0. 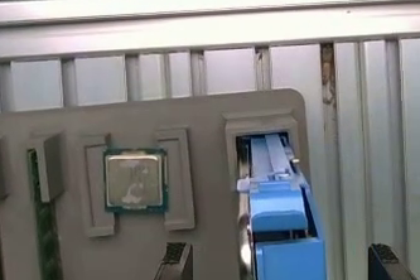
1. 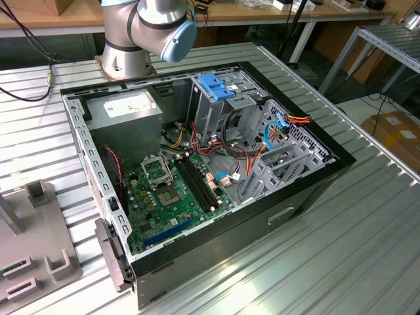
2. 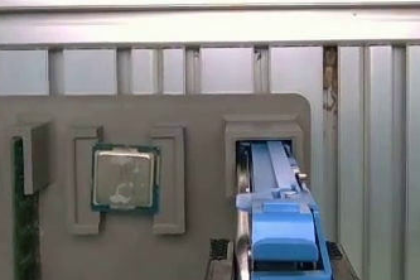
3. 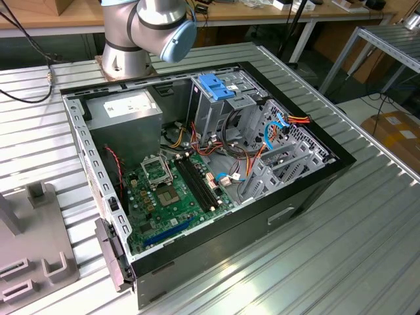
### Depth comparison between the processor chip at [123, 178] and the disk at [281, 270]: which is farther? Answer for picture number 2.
the processor chip

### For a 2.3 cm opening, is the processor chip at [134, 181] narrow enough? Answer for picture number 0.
no

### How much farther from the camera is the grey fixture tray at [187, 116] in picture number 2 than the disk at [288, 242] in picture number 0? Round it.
13 cm

